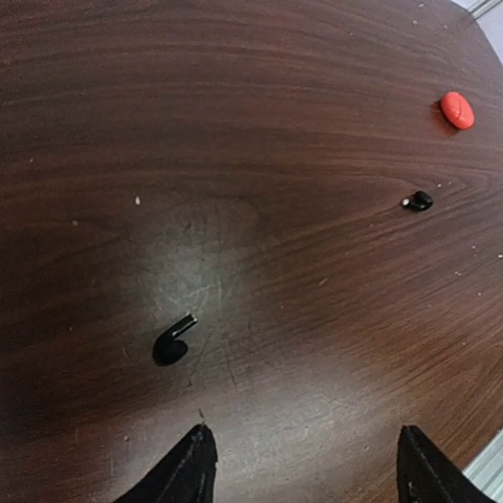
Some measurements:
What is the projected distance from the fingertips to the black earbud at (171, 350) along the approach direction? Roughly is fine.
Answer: 80 mm
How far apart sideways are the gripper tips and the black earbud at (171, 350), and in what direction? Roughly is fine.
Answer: left: 73 mm
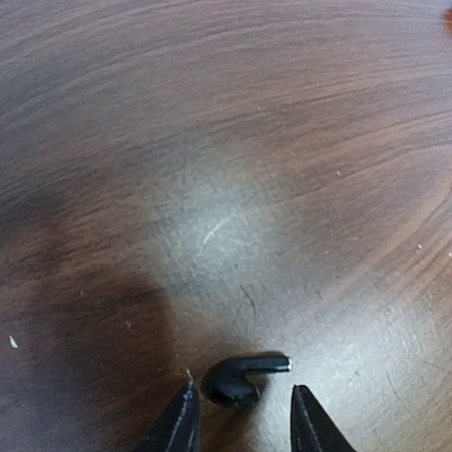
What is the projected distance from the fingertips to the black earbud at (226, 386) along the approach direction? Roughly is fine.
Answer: 9 mm
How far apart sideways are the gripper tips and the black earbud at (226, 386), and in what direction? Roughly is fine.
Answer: left: 7 mm
